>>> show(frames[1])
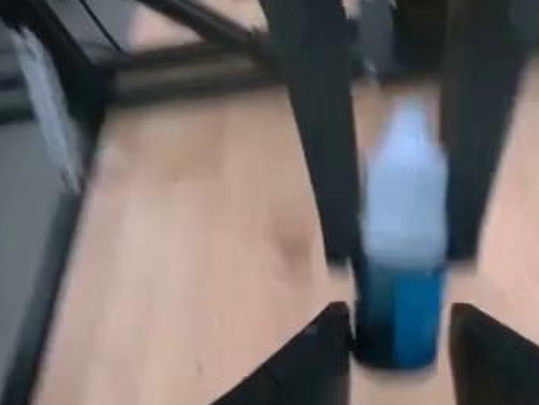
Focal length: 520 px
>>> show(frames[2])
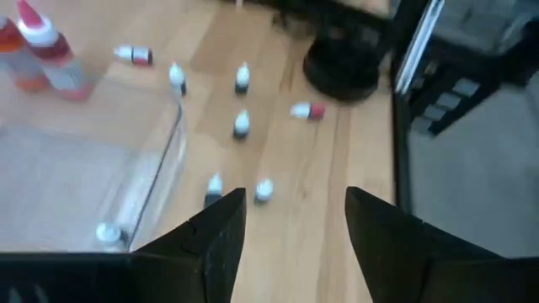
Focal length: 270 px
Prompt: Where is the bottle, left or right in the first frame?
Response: Right.

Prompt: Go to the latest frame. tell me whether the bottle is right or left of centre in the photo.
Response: Left.

